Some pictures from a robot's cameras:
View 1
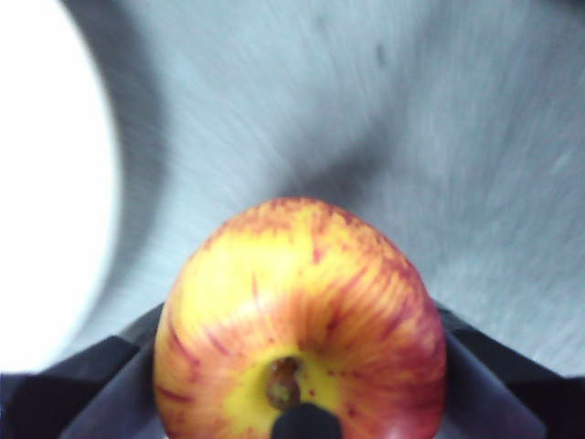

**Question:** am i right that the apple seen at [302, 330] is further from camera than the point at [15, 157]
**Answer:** No.

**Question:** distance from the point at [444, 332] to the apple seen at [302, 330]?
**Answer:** Estimated: 4.1 centimeters.

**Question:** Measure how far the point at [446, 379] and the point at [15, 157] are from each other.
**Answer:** roughly 17.4 centimeters

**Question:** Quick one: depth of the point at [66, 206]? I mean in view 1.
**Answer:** It's roughly 16.1 centimeters from the lens.

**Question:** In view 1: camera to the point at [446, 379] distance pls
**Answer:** About 9.2 centimeters from the camera.

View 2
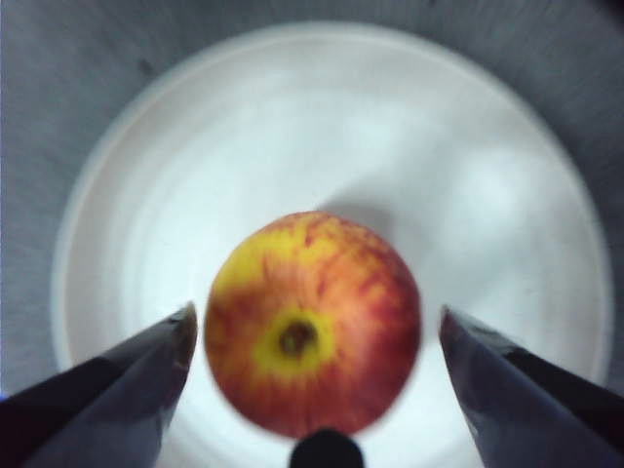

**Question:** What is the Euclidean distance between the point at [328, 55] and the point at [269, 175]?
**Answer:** approx 5.3 centimeters

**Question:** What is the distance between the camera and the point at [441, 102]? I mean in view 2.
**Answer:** The camera is 15.9 centimeters from the point at [441, 102].

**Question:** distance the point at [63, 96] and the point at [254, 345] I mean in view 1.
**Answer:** About 12.5 centimeters.

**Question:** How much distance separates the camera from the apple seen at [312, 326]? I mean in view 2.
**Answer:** I'd estimate 11.8 centimeters.

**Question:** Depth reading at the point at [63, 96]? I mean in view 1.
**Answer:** About 15.0 centimeters from the camera.

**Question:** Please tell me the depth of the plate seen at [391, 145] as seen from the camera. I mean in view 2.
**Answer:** About 17.4 centimeters.

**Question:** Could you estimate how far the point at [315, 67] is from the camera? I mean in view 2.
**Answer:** It's about 16.2 centimeters away.

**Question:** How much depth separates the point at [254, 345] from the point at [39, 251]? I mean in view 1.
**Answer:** The point at [39, 251] is farther by 9.1 centimeters.

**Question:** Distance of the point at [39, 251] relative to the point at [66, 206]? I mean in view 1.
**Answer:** Approximately 2.5 centimeters.

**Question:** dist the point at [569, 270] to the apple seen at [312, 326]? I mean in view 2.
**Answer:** They're about 10.1 centimeters apart.

